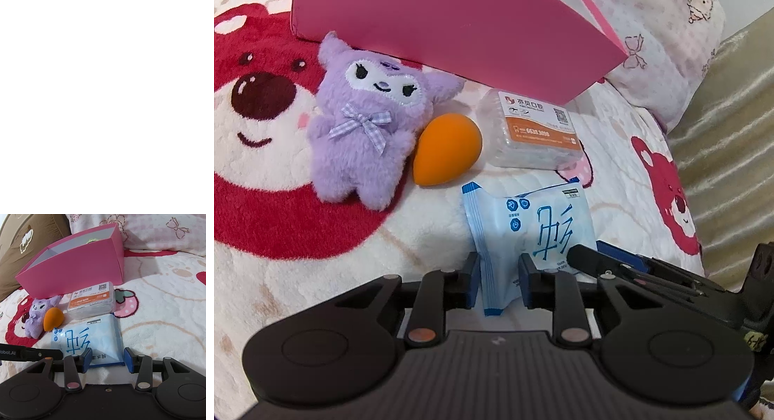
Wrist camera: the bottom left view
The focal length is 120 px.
The orange label located at (x=92, y=301) is how far from the camera (centimeters)? Roughly is fine. The depth of the orange label located at (x=92, y=301) is 22 cm.
Need the closer of the orange egg-shaped sponge located at (x=53, y=320) and the surface at (x=176, y=331) to the camera. Of the two, the orange egg-shaped sponge located at (x=53, y=320) and the surface at (x=176, y=331), the one nearest the camera is the surface at (x=176, y=331).
Work out how far the pink patterned pillow located at (x=173, y=231) is from the camera's viewpoint. Answer in centimeters. Roughly is fine. Measured from the camera, the pink patterned pillow located at (x=173, y=231) is 26 cm away.
